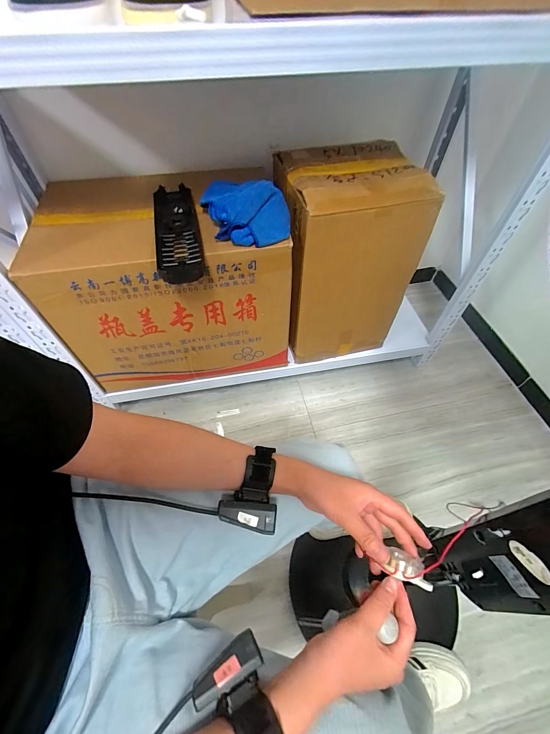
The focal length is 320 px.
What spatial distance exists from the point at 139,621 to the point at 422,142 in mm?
1308

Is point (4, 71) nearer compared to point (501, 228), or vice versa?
point (4, 71)

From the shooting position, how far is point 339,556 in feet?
2.707

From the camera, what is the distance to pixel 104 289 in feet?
2.259

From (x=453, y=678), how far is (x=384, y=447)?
549mm

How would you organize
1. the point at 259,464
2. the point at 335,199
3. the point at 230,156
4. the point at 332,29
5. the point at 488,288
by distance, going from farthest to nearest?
the point at 488,288, the point at 230,156, the point at 335,199, the point at 332,29, the point at 259,464

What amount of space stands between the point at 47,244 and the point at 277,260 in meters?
0.520

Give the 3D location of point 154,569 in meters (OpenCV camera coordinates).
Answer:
(-0.143, 0.240, 0.375)

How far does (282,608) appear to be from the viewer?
774 mm

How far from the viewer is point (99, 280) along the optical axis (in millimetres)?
668

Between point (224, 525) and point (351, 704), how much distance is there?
8.39 inches

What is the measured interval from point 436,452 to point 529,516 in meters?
0.778

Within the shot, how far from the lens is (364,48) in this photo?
0.454 m

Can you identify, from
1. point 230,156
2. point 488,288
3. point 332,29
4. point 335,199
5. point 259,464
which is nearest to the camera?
point 259,464

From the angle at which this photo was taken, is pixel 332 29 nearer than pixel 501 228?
Yes

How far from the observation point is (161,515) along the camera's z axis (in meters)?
0.383

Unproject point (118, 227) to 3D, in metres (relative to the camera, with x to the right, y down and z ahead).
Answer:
(-0.370, -0.331, 0.750)

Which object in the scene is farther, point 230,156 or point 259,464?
point 230,156

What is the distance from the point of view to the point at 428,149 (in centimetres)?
99.8

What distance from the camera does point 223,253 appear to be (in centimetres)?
67.3

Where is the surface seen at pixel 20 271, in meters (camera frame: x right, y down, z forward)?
(-0.510, -0.191, 0.634)

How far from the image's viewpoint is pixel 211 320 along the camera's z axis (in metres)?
0.820

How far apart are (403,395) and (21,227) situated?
1.259m
